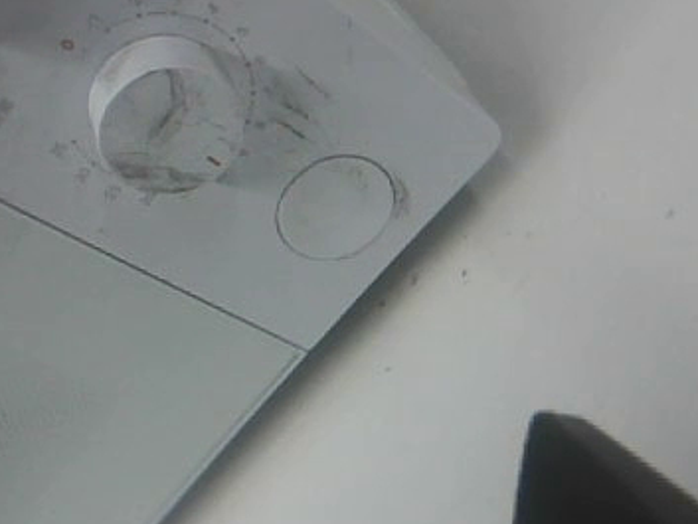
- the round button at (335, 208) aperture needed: 3.5 cm
